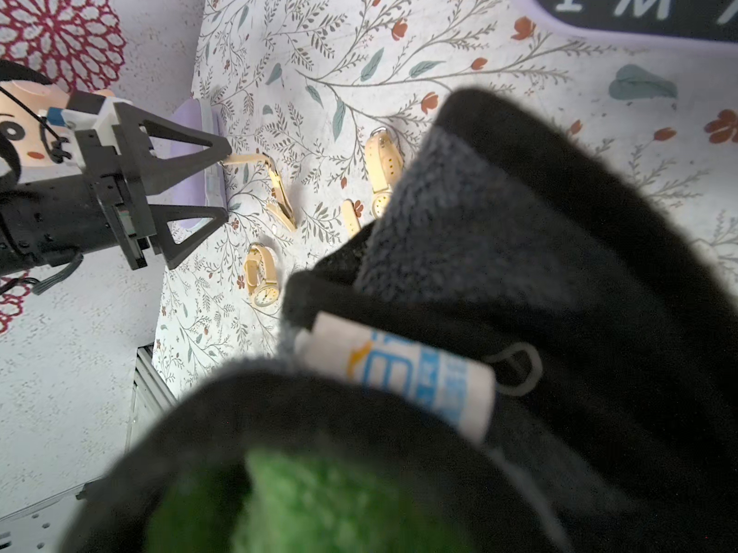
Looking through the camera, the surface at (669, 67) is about 17.9 centimeters away.
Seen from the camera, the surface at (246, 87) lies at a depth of 40.0 centimeters.
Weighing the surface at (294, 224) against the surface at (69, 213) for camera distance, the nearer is the surface at (69, 213).
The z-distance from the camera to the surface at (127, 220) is 21.5 centimeters.
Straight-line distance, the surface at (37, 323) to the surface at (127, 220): 47.5 centimeters.
